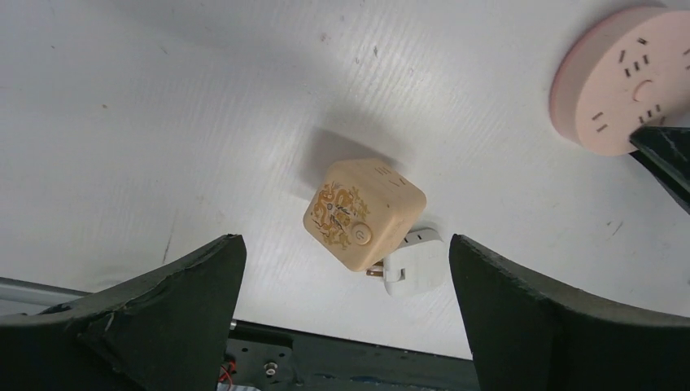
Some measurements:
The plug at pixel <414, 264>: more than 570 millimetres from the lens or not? nope
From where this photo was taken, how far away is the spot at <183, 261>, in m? Its depth is about 0.108 metres.
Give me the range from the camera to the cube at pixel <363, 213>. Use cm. 21.5 centimetres or so.
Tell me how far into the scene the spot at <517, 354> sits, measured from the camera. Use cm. The camera is 8.8 centimetres from the spot at <517, 354>.
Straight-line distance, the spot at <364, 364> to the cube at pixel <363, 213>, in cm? Around 27.6 centimetres, point to point.
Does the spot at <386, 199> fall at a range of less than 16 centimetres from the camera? nope
